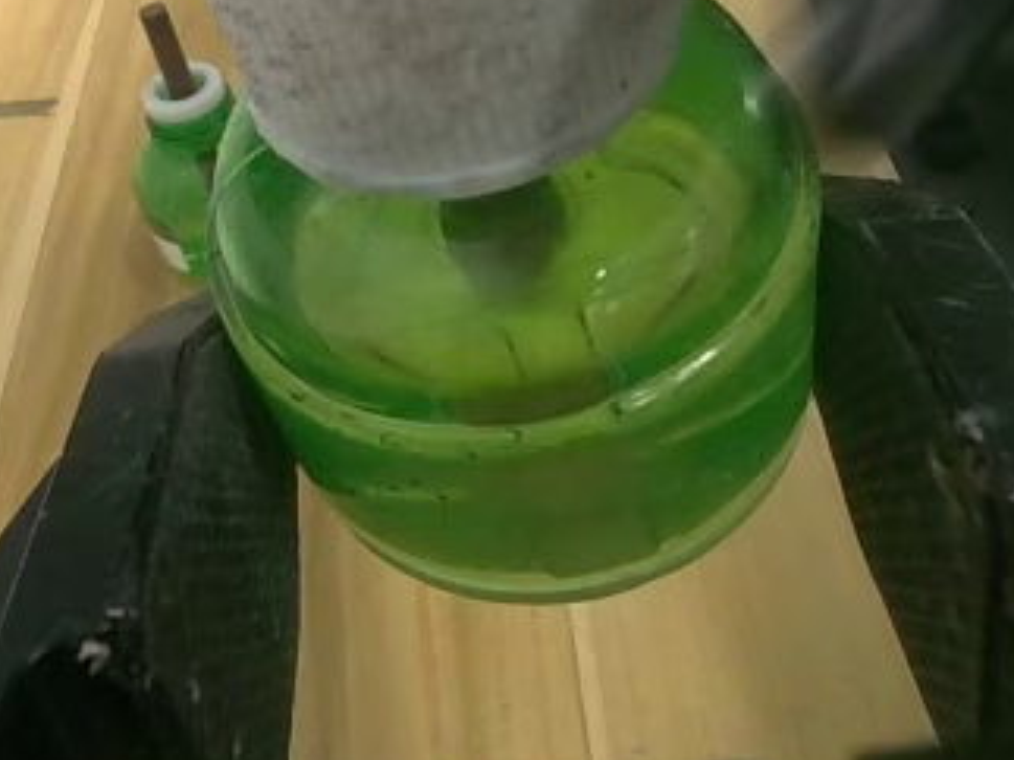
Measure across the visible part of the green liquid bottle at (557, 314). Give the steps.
Real size ≈ 3.7 cm
Endpoints: (264, 397), (817, 241)
Size in the image = sqrt((817 - 264)^2 + (397 - 241)^2) = 575 px
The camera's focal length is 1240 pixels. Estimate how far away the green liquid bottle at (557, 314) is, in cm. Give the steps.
Distance from the camera = focal length * real size / size in the image = 1240 * 3.7 / 575 = 8.0 cm
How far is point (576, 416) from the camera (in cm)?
7.5
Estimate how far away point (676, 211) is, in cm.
7.4
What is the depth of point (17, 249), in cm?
35.3
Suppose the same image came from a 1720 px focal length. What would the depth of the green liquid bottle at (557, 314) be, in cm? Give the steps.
Distance from the camera = focal length * real size / size in the image = 1720 * 3.7 / 575 = 11.1 cm
